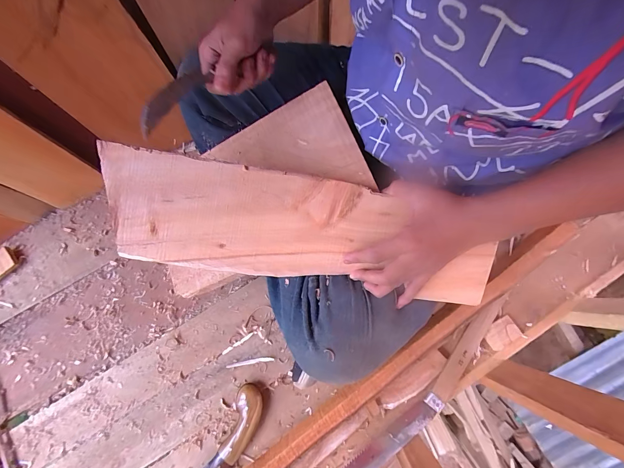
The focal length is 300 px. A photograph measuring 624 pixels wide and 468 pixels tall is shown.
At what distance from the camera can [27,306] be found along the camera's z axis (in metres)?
0.575

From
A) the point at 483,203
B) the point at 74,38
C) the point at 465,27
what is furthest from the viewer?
the point at 74,38

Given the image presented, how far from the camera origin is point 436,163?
1.213 feet

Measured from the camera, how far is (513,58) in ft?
0.598

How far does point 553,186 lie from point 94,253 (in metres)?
0.735

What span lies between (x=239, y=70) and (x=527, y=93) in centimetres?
29.1

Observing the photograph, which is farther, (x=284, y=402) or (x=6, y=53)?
(x=284, y=402)

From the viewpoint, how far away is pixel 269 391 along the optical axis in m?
0.534

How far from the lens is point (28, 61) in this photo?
0.397 meters

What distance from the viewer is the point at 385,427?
0.514 meters

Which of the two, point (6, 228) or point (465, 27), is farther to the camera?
point (6, 228)

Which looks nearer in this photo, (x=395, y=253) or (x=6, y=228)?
(x=395, y=253)

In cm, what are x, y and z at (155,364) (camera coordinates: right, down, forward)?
(-28.5, 23.8, 54.5)

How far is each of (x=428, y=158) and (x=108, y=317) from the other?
61.7 cm

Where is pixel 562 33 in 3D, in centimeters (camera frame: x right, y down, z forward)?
(13.1, -10.4, 15.6)

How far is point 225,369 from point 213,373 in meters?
0.022

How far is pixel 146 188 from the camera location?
33.3 centimetres

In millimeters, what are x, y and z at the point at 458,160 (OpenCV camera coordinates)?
(173, -87, 354)

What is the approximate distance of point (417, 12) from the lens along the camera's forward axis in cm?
21.9

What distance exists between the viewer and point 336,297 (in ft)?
1.169

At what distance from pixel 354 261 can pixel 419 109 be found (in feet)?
0.565

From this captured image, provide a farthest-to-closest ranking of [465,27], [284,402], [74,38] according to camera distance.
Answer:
[284,402], [74,38], [465,27]

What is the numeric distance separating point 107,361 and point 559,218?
2.353 ft
